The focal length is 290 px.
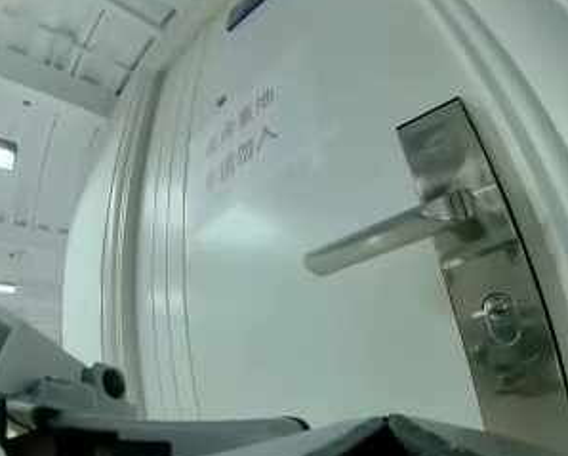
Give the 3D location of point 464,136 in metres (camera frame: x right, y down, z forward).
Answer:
(0.148, -0.087, 0.216)

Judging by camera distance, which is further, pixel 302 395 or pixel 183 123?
pixel 183 123

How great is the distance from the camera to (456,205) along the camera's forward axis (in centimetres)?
15.7

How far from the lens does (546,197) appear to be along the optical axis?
0.449 feet

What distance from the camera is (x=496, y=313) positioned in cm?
15.7

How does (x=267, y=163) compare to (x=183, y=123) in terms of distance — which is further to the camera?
(x=183, y=123)

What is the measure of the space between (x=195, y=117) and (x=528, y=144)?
699 mm

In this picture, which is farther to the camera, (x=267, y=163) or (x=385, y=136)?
(x=267, y=163)

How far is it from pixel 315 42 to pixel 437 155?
32.2 centimetres

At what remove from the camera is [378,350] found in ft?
0.76

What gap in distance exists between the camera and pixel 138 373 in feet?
2.14

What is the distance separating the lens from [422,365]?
19.8 cm

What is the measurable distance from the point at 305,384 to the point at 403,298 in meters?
0.15

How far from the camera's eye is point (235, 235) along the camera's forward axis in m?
0.44

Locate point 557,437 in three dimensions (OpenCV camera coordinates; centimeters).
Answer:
(17.1, 13.8, 9.9)

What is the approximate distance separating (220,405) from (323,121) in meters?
0.42

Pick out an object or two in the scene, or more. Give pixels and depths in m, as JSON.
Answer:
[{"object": "key", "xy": [496, 317], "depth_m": 0.156}]

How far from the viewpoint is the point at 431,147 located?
238 millimetres
